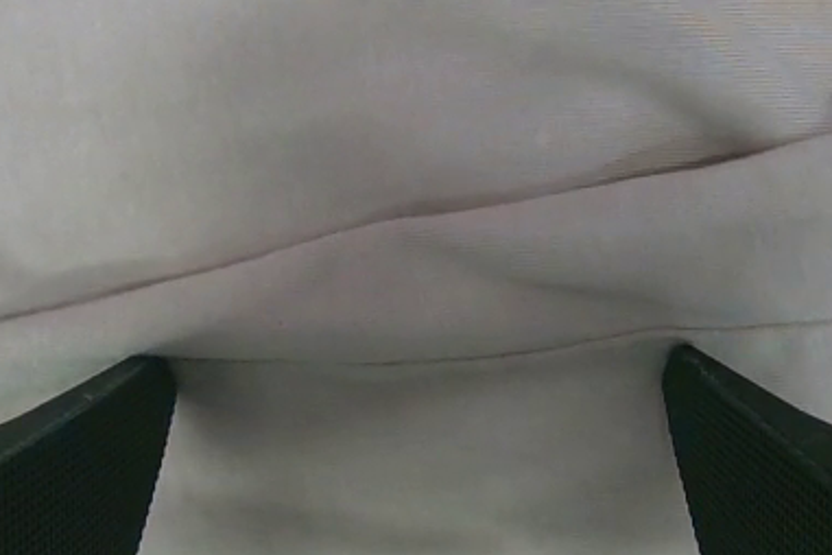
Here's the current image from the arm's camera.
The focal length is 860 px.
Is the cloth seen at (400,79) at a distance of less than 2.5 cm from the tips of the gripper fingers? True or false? false
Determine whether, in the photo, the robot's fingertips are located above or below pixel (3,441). above
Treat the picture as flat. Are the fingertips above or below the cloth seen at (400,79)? below
